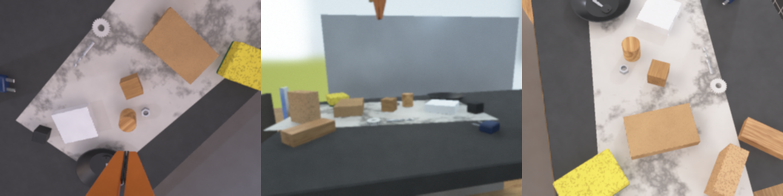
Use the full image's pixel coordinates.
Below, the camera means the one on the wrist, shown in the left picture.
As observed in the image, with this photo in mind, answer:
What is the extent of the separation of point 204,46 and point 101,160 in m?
0.370

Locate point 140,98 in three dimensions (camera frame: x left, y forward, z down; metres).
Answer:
(-0.023, 0.420, 0.002)

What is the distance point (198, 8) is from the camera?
0.345 metres

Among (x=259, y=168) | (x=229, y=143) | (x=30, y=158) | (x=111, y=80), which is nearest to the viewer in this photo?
(x=111, y=80)

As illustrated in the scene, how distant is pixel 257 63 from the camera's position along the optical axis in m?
0.347

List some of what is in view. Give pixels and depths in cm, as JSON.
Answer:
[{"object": "cylinder", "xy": [128, 120], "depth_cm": 39.2}, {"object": "box", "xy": [179, 46], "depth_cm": 34.3}, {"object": "sponge", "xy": [251, 66], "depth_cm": 35.0}, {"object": "nut", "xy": [145, 114], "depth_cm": 42.9}, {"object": "gear", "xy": [97, 25], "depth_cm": 35.4}, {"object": "block", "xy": [131, 86], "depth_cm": 36.8}]

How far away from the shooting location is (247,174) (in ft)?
1.902

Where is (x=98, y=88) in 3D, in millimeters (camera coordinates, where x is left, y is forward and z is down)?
(73, 413, -22)

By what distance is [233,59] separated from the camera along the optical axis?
346 mm

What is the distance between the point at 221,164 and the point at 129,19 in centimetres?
64.7

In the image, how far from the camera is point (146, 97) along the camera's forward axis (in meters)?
0.418

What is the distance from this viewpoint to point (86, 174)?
1.621 ft

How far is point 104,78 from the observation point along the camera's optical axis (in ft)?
1.324

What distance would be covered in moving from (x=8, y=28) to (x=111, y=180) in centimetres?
39.3

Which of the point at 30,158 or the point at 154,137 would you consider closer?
the point at 154,137

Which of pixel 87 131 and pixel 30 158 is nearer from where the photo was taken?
pixel 87 131

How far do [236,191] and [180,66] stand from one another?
19.83 inches

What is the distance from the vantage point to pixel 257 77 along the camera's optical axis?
0.358 meters
